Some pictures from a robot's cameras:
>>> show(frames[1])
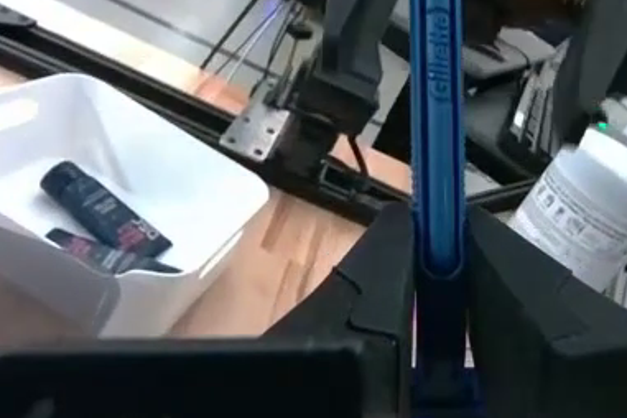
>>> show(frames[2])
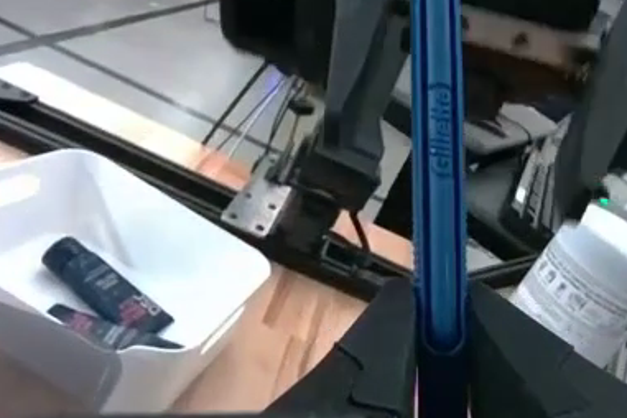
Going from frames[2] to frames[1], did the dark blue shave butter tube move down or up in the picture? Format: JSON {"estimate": "up"}
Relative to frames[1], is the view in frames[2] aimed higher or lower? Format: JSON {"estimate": "higher"}
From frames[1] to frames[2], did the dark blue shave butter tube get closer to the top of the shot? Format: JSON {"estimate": "no"}
